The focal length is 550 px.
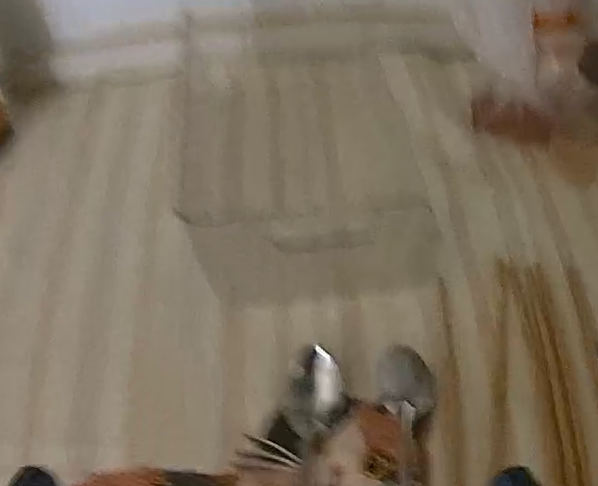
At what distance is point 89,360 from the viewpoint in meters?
0.364

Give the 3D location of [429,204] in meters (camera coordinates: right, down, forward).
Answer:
(0.107, -0.033, 0.440)

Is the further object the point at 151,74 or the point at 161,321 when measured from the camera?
the point at 151,74

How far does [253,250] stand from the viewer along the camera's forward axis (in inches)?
12.87

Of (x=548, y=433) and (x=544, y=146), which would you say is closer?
(x=548, y=433)

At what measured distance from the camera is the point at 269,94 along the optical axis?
52.7cm

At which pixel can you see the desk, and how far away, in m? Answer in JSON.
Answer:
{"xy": [108, 280], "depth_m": 0.405}

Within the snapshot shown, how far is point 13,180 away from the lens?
1.572 feet

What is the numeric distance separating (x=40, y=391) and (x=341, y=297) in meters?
0.228

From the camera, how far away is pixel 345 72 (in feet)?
1.780

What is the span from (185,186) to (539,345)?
12.20 inches

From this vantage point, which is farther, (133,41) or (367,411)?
(133,41)

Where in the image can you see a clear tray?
[295, 155]

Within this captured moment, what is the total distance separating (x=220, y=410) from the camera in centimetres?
34.2

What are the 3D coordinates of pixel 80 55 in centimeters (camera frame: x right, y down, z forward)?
(-22.1, -19.9, 51.3)

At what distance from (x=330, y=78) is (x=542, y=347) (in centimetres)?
32.9

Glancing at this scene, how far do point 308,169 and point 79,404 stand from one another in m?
0.264

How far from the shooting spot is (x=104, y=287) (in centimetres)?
40.2

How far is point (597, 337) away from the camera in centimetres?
36.6
